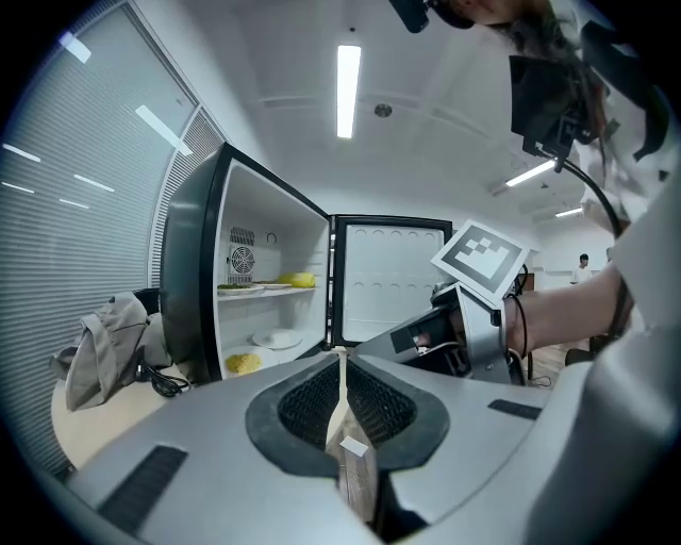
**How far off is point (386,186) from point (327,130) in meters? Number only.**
1.51

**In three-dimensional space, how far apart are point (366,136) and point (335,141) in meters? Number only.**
0.59

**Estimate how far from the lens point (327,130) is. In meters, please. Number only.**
2.28

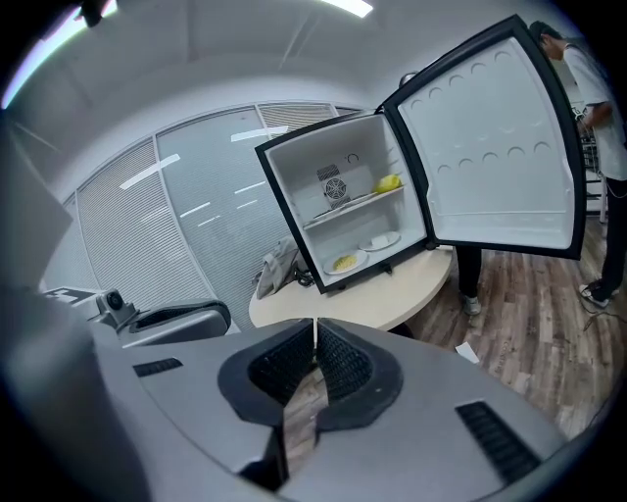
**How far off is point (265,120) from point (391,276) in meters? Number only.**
1.93

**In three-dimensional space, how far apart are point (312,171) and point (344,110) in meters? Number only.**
2.32

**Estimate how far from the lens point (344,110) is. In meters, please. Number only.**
1.83

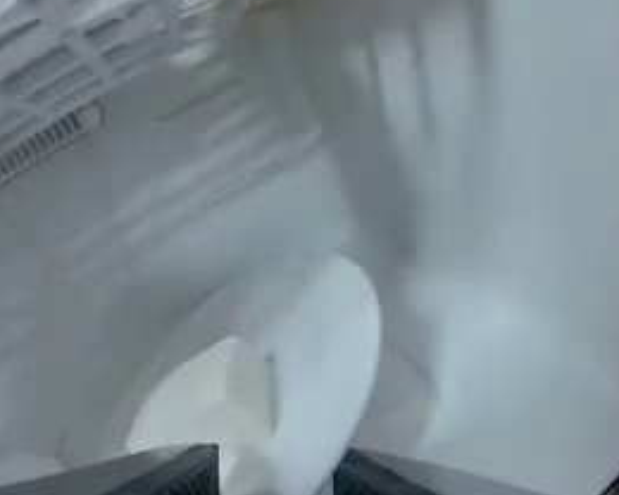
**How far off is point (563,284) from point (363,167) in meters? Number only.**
0.12

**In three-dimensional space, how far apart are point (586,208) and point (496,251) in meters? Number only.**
0.05

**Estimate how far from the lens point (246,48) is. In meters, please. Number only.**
0.20

